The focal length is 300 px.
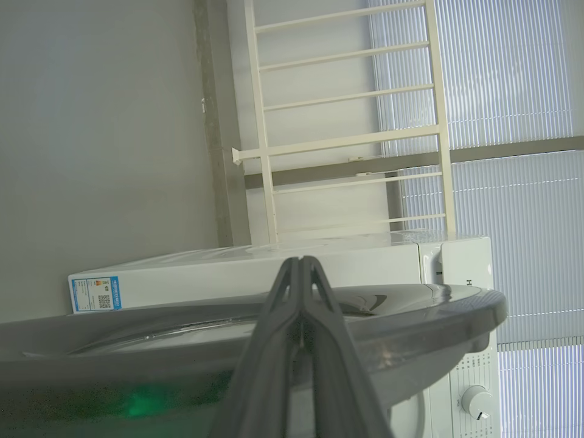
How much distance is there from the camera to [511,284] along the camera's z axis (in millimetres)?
1111

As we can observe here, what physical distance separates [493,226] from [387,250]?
0.90m

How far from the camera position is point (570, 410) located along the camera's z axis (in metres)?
1.10

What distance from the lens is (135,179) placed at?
0.81 m

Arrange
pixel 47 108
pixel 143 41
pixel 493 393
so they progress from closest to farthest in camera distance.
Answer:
pixel 493 393 < pixel 47 108 < pixel 143 41

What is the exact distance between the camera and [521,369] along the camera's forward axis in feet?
3.67

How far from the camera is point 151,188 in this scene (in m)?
0.86

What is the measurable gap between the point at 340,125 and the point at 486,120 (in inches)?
22.16

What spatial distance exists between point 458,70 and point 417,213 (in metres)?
0.59

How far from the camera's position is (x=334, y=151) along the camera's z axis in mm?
1150

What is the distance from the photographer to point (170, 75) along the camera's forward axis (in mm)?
1002

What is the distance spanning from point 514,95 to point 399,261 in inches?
41.74

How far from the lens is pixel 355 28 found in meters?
1.14

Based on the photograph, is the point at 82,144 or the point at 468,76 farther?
the point at 468,76

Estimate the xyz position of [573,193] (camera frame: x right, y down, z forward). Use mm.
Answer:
(1073, -98, 1055)

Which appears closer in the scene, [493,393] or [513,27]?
[493,393]

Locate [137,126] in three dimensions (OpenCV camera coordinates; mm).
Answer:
(-426, -254, 831)

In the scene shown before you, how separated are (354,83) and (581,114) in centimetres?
87.0

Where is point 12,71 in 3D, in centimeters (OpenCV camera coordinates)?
(-49.3, -26.1, 51.8)

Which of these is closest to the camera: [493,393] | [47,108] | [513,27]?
[493,393]

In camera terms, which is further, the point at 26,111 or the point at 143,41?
the point at 143,41

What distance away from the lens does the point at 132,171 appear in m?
0.80

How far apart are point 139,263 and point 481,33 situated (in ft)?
4.63
